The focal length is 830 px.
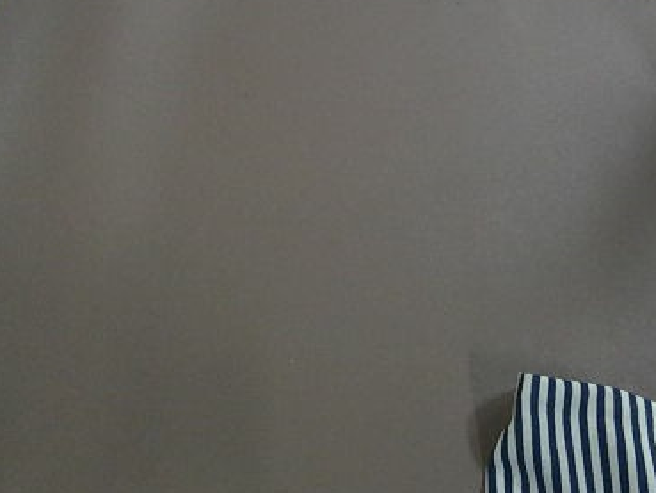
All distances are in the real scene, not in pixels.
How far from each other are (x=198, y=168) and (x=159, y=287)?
0.057 m

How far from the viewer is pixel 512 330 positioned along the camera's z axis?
1.096 ft

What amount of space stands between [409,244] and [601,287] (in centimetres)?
8.5

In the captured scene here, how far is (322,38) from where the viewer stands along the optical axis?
39.3cm

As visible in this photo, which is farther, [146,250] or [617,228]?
[617,228]

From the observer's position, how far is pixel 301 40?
0.391 meters

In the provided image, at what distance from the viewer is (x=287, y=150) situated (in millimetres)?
360

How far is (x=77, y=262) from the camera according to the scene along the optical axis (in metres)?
0.321

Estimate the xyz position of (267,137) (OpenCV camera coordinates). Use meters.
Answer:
(-0.026, -0.047, 0.362)

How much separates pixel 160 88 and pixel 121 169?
0.149 feet

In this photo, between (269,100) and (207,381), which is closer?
(207,381)

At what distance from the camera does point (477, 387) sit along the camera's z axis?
0.320 metres

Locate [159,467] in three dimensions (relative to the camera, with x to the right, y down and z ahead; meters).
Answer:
(-0.059, 0.077, 0.288)

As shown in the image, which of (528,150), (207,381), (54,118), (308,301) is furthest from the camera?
(528,150)

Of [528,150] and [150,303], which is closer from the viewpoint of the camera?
[150,303]

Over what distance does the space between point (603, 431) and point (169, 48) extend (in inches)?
9.69

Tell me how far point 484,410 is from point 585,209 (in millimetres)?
110

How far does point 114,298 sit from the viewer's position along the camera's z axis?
0.316 meters

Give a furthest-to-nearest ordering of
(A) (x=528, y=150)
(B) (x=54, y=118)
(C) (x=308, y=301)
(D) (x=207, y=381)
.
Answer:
(A) (x=528, y=150) > (B) (x=54, y=118) > (C) (x=308, y=301) > (D) (x=207, y=381)

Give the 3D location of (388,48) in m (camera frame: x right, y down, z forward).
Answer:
(0.029, -0.094, 0.396)

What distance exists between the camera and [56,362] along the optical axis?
0.989ft

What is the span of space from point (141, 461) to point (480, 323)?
0.466 ft

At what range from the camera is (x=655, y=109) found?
402 millimetres
